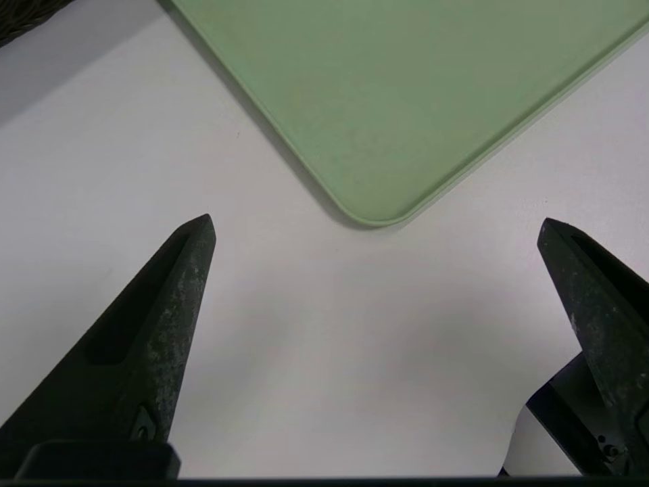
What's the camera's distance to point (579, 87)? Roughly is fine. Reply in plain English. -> 0.31 metres.
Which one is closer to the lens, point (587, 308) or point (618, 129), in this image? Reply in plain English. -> Should be point (587, 308).
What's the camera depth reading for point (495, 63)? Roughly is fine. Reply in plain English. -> Roughly 0.31 metres from the viewpoint.
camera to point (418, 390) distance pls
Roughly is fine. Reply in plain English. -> Approximately 0.28 metres.
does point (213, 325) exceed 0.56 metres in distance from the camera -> No
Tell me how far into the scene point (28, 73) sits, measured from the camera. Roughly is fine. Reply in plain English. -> Around 0.31 metres.
